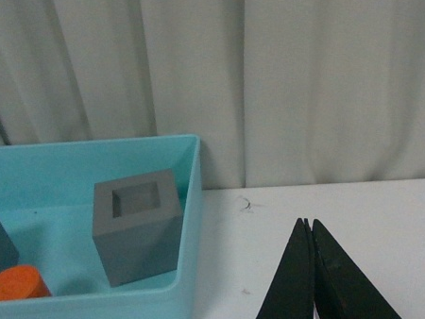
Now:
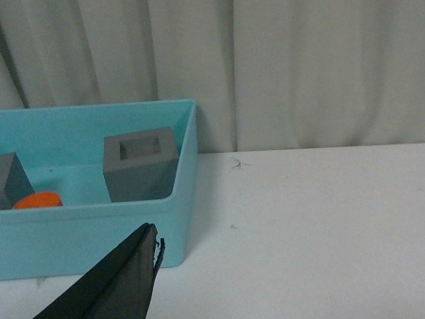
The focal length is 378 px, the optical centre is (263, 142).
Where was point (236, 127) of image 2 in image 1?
[245, 162]
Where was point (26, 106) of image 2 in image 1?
[6, 140]
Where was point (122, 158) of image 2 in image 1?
[115, 214]
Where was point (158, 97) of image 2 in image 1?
[156, 129]
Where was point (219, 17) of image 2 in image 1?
[227, 43]
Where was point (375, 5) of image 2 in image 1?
[409, 28]
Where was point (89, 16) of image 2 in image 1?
[73, 44]
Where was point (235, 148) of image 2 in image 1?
[243, 184]
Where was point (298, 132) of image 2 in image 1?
[315, 166]
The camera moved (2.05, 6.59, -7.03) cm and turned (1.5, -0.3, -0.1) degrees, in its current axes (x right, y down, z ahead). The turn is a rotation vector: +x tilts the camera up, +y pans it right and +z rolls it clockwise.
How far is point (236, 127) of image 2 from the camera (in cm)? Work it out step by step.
In image 1: (245, 162)
Lens distortion: small
Corrected for the turn = (245, 162) rotated by (-1.5, 0.3, 0.1) degrees = (247, 172)
Parallax in y = 172 - 127 = 45 px
Pixels from centre = 172 - 142 = 30 px
Depth = (focal length * move down - pixels from centre * move ahead) / parallax = (378 * 6.59 - 30 * (-7.03)) / 45 = (2491.02 - (-210.9)) / 45 = 2701.92 / 45 = 60.0 cm
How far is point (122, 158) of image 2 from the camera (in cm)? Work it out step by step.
In image 1: (115, 214)
Lens distortion: small
Corrected for the turn = (115, 214) rotated by (-1.5, 0.3, 0.1) degrees = (116, 224)
Parallax in y = 224 - 158 = 66 px
Pixels from centre = 224 - 142 = 82 px
Depth = (focal length * move down - pixels from centre * move ahead) / parallax = (378 * 6.59 - 82 * (-7.03)) / 66 = (2491.02 - (-576.46)) / 66 = 3067.48 / 66 = 46.5 cm
